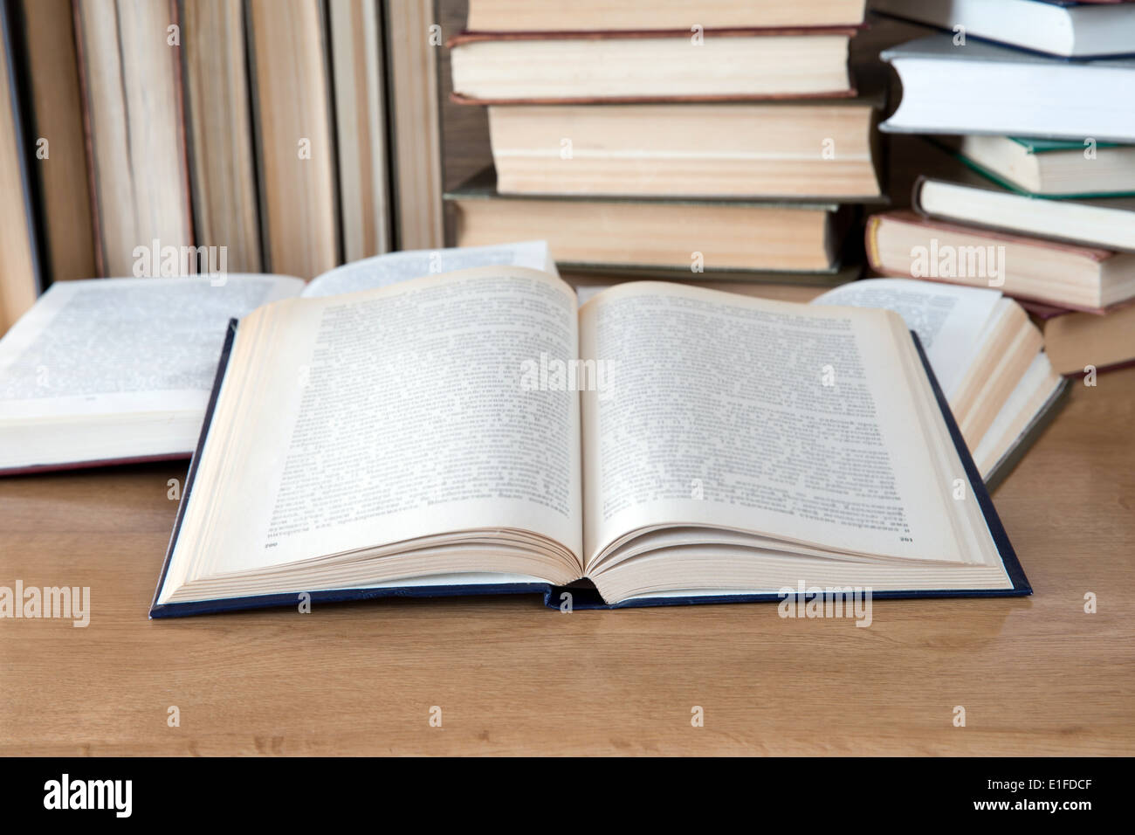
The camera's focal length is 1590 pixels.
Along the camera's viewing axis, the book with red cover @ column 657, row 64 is 71.9 cm out.
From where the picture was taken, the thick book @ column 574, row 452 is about 56.1 cm away.
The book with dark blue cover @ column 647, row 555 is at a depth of 52.9 cm.
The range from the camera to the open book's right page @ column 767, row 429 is 57.0 cm.
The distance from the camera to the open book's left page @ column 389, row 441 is 55.8 cm.
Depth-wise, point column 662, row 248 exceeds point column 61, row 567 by 20.2 cm.
